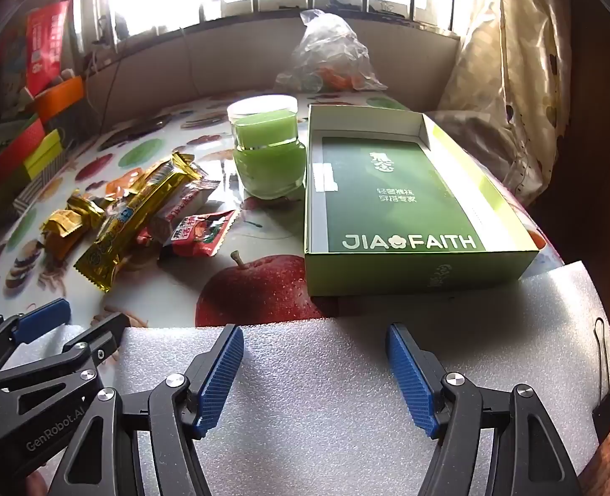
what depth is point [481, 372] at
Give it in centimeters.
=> 10.1 cm
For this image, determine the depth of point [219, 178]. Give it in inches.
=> 9.4 in
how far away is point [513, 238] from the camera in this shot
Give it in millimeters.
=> 136 mm
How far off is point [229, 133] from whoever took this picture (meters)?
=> 0.327 m
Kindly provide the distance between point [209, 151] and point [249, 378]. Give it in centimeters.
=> 26.9 cm
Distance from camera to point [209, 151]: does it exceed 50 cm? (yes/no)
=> no
